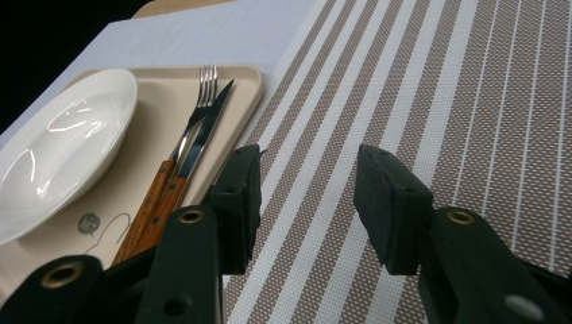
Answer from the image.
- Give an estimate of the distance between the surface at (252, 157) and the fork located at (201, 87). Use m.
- around 0.216 m
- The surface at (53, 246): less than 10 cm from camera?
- no
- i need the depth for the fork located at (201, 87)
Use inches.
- around 11.3 in
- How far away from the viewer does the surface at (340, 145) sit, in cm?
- around 19.3 cm
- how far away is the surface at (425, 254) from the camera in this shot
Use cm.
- around 7.0 cm
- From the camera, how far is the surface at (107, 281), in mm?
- around 59 mm
